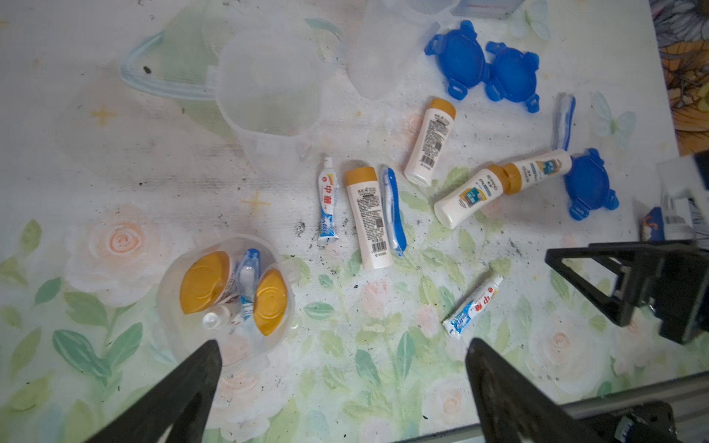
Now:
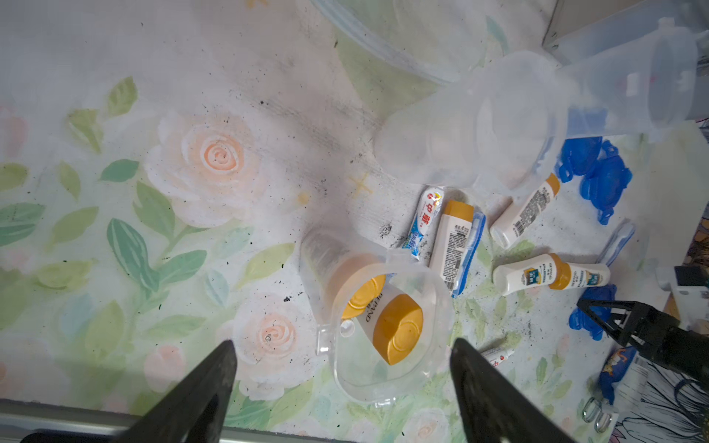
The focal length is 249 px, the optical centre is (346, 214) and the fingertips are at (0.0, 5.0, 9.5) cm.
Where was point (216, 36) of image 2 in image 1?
[86, 157]
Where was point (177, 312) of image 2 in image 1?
[136, 386]
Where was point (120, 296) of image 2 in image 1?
[82, 393]
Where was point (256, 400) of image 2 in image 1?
[245, 441]
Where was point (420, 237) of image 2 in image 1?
[329, 218]
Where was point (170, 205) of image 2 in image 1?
[96, 299]
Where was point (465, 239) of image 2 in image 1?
[376, 197]
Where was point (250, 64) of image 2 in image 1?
[120, 161]
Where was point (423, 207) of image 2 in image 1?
[322, 191]
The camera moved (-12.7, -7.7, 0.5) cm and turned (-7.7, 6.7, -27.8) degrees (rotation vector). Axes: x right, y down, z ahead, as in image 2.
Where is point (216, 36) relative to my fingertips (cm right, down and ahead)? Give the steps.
Match in image 1: (86, 157)
Lens distortion: small
Without the rotation = (86, 157) rotated by (7.7, -6.7, 27.8) degrees = (73, -42)
Parallax in x = 73 − 216 = -143 px
Pixels from centre = 73 − 346 = -273 px
Depth = (focal length × move right − pixels from centre × move ahead) / parallax = (249 × (-12.7) − (-273) × 0.5) / (-143) = (-3162.3 − (-136.5)) / (-143) = -3025.8 / (-143) = 21.2 cm
Right of the camera ≈ -11.2 cm
Down from the camera ≈ -14.3 cm
Offset = (right, down, depth) − fingertips = (-11.2, -14.3, 21.2) − (0.0, 5.0, 9.5) = (-11.2, -19.3, 11.7) cm
Between the fingers? no
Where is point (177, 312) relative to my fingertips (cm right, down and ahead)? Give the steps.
Match in image 1: (136, 386)
Lens distortion: small
Without the rotation = (136, 386) rotated by (7.7, -6.7, 27.8) degrees = (40, 231)
Parallax in x = 40 − 177 = -137 px
Pixels from centre = 40 − 346 = -306 px
Depth = (focal length × move right − pixels from centre × move ahead) / parallax = (249 × (-12.7) − (-306) × 0.5) / (-137) = (-3162.3 − (-153)) / (-137) = -3009.3 / (-137) = 22.0 cm
Right of the camera ≈ -14.9 cm
Down from the camera ≈ 8.1 cm
Offset = (right, down, depth) − fingertips = (-14.9, 8.1, 22.0) − (0.0, 5.0, 9.5) = (-14.9, 3.1, 12.5) cm
Between the fingers? no
